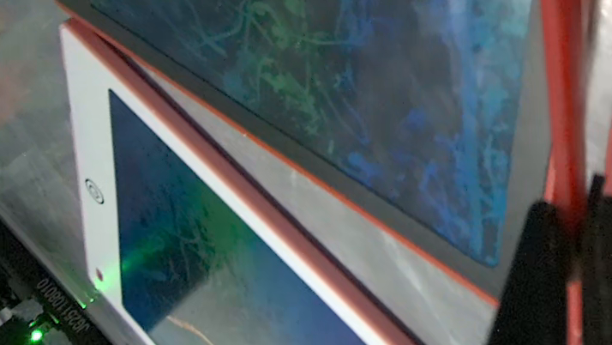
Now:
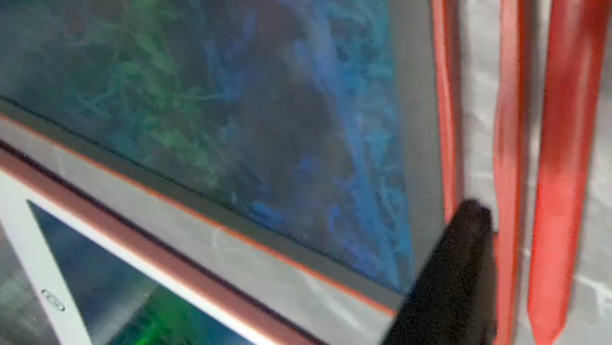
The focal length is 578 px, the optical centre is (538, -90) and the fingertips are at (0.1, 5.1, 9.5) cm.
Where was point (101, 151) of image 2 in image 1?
[207, 88]
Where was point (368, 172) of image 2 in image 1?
[475, 132]
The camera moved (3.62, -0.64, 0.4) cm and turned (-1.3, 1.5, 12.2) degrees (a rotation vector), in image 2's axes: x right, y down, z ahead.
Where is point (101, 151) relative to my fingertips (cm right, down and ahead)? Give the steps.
Match in image 1: (207, 88)
Lens distortion: small
Corrected for the turn = (207, 88) rotated by (1.3, -1.5, -12.2) degrees = (234, 144)
Shift in x = 234 - 101 = 133 px
Pixels from centre = 234 - 538 = -304 px
Depth = (focal length * move right - pixels from centre * move ahead) / shift = (578 * 3.62 - (-304) * 0.4) / 133 = (2092.36 - (-121.6)) / 133 = 2213.96 / 133 = 16.6 cm
Right of the camera: about -12.6 cm
Down from the camera: about 6.5 cm
From the fingertips = (right, down, depth) - fingertips = (-12.6, 6.5, 16.6) - (0.1, 5.1, 9.5) = (-12.7, 1.4, 7.1) cm
Is that point where the fingertips would close? no
